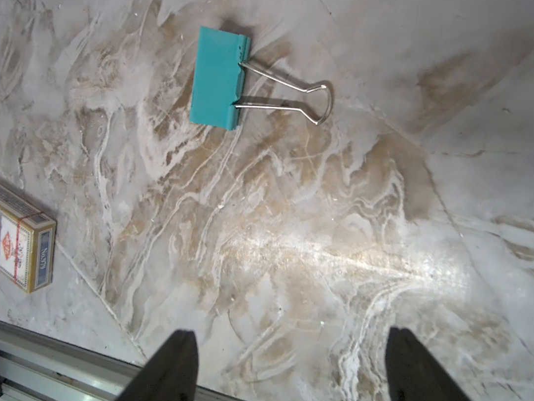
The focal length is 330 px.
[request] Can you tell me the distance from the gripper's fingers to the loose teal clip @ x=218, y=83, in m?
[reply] 0.136 m.
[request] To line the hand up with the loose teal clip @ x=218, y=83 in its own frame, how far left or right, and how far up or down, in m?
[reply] Left 0.044 m / up 0.039 m.
